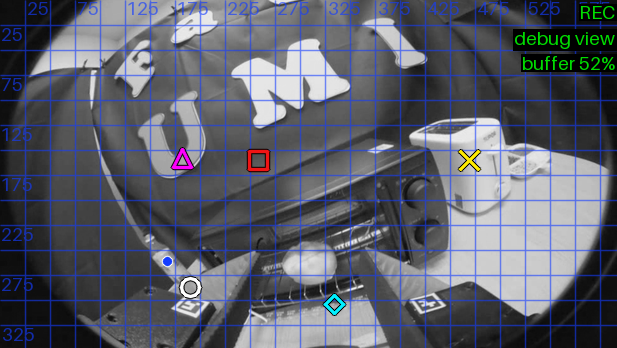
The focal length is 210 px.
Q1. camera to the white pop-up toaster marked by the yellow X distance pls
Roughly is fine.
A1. Its depth is about 0.24 metres.

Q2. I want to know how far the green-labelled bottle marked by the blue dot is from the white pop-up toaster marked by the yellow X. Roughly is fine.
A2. Just about 0.67 metres.

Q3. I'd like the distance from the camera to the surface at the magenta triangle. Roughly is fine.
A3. That's 0.63 metres.

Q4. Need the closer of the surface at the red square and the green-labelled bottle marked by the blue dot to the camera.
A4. The green-labelled bottle marked by the blue dot sits closer.

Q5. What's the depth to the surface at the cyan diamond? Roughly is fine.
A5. Estimated at 0.25 metres.

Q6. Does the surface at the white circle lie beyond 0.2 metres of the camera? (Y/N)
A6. N.

